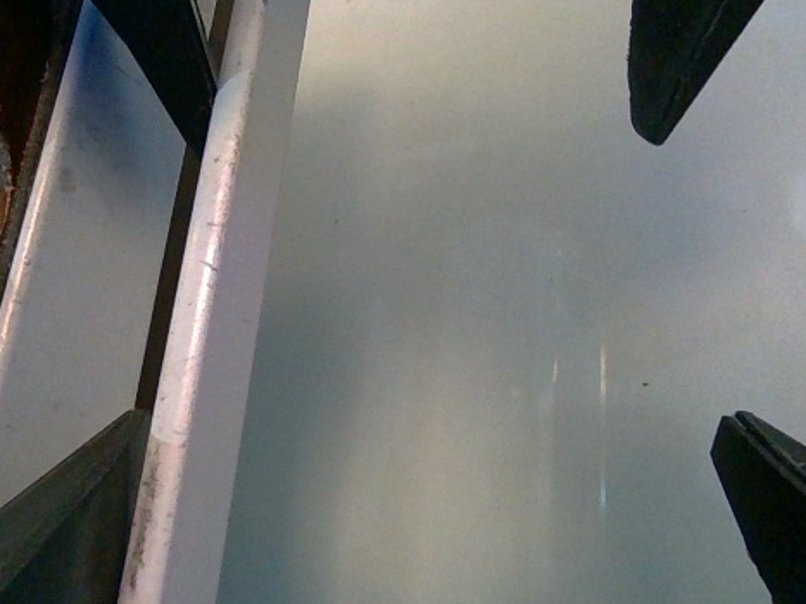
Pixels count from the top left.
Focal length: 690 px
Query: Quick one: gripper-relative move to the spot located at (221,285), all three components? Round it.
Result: left: 3 centimetres, up: 2 centimetres and forward: 1 centimetre
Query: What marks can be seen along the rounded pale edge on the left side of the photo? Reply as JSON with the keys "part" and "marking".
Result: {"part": "rounded pale edge", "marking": "dark scuffs and scratches"}
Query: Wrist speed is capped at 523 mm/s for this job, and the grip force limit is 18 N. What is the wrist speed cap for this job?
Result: The wrist speed cap is 523 mm/s.
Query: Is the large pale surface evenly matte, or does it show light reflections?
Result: It shows soft light reflections
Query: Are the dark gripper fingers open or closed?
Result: Open
